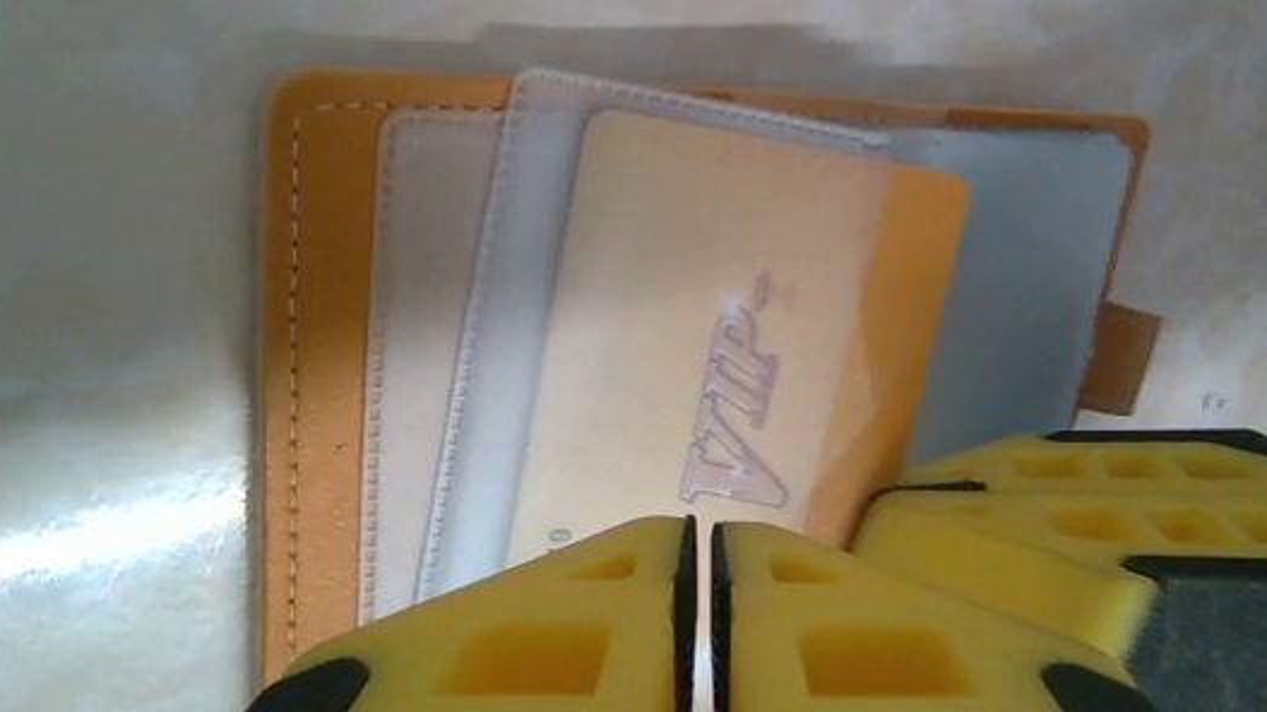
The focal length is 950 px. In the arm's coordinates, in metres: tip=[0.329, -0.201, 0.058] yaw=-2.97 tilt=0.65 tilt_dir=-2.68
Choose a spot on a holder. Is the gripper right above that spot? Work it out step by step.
Holder: at (318, 359)
Spot straight below the gripper: (539, 422)
Gap right in the image ≈ -0.025 m
Gap up in the image ≈ 0.012 m
Image right, in the arm's axes = (cos(yaw), sin(yaw)) = (cos(-2.97), sin(-2.97)) = (-0.985, -0.171)
Image up, in the arm's axes = (-sin(yaw), cos(yaw)) = (0.171, -0.985)
Move = gap right × image right + gap up × image up = -0.025 × (-0.985, -0.171) + 0.012 × (0.171, -0.985) = (0.027, -0.008) m
Target = tip + move = (0.329, -0.201) + (0.027, -0.008) = (0.356, -0.209) m
Length of the move = √(0.027² + (-0.008)²) = 0.028 m
Lined up (within 0.02 m)? 0.028 ≥ 0.02, so no
